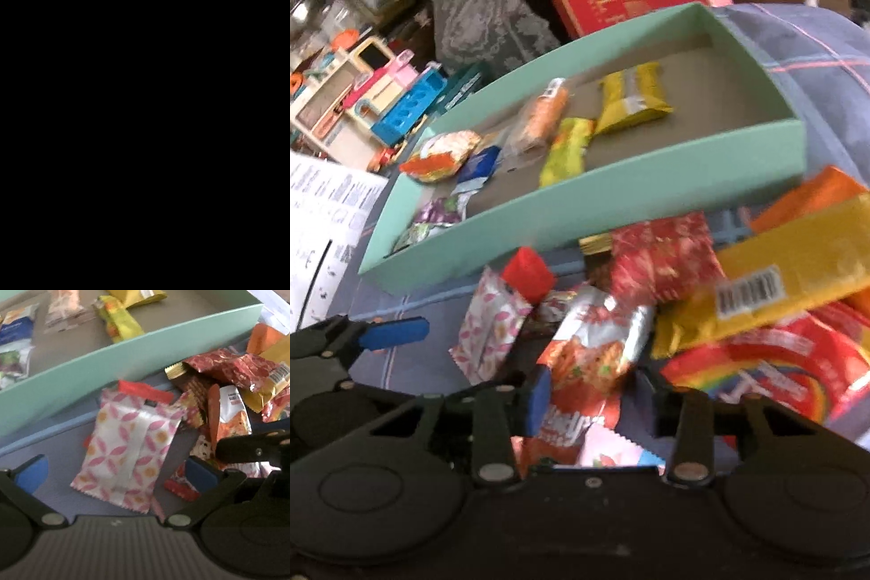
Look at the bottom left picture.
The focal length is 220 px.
Set the gripper width for the pink-and-white packet near (128, 448): how wide is it in cm?
5.6 centimeters wide.
The pink-and-white packet near (128, 448) is how far from the camera in cm?
The pink-and-white packet near (128, 448) sits about 15.0 centimeters away.
Measure the straight-line distance from the tray near (61, 381) to the pink-and-white packet near (128, 448). In cm, please.
It comes to 7.0 centimeters.
Estimate the distance between the camera and the tray near (61, 381). In cm, please.
I'd estimate 16.1 centimeters.
